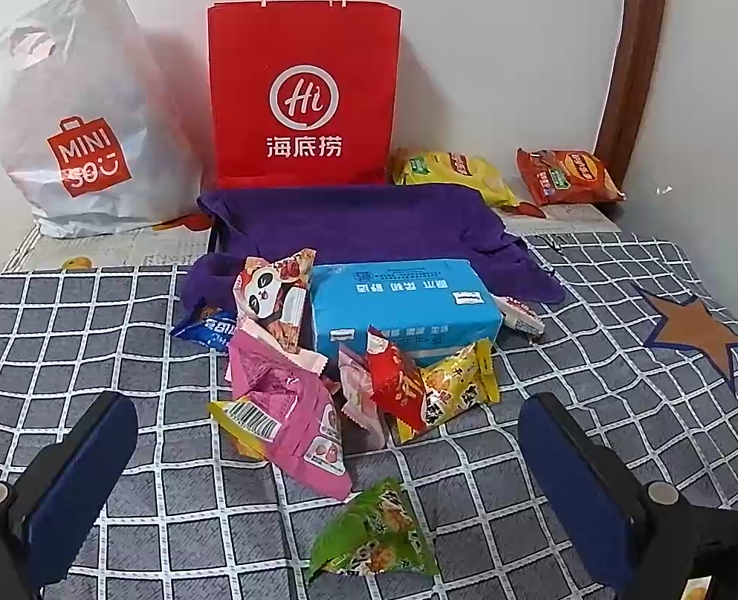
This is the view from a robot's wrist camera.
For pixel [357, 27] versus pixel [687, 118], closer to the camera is pixel [357, 27].
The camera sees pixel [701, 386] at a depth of 369 millimetres.
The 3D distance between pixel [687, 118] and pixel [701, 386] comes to 474 millimetres.
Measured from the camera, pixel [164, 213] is 537 millimetres away.
